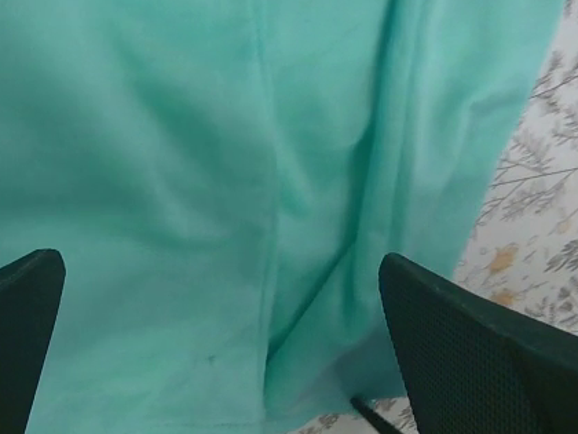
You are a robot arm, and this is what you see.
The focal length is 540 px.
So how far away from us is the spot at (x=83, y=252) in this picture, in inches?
7.1 inches
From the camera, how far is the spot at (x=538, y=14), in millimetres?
247 millimetres
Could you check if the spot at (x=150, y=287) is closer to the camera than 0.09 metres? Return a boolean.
False
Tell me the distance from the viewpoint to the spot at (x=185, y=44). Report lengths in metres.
0.171 metres
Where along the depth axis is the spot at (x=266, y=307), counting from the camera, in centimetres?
22.9 centimetres
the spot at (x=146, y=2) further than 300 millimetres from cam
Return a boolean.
False
